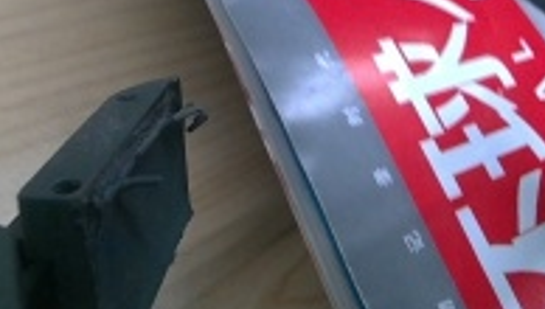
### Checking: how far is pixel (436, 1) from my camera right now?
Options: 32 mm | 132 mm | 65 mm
132 mm

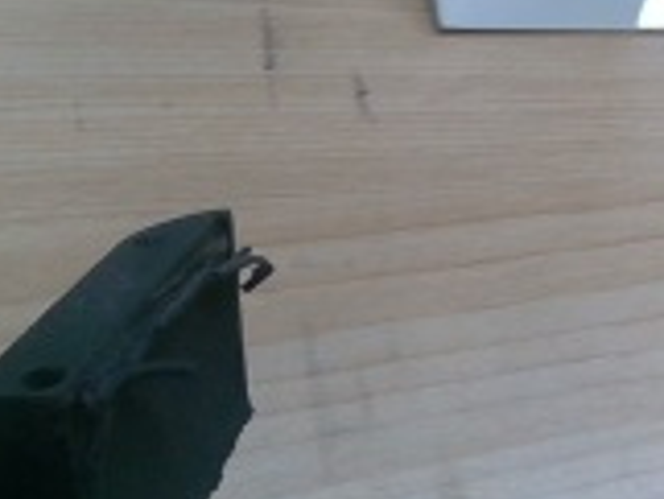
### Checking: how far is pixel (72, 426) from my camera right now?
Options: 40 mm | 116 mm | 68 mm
68 mm

